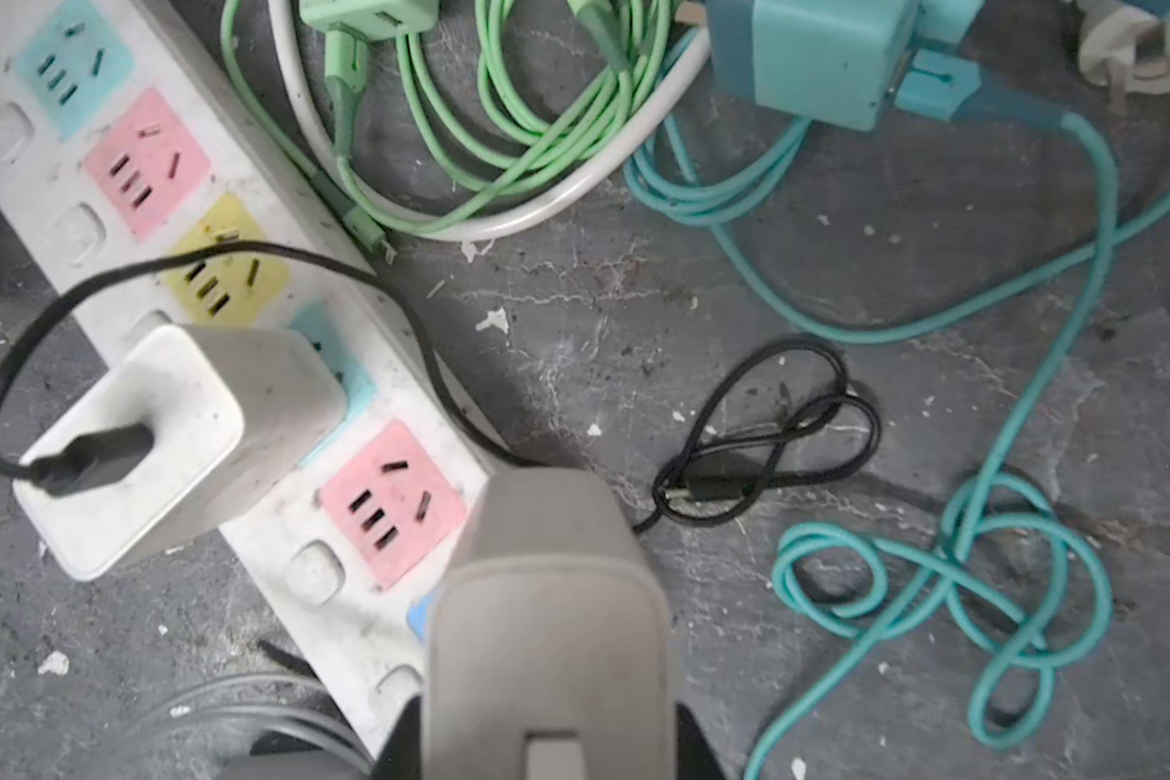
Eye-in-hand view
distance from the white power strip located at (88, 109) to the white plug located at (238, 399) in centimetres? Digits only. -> 13.4
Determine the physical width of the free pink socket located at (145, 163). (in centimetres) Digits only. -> 3.3
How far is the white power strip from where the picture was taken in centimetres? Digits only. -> 22.9
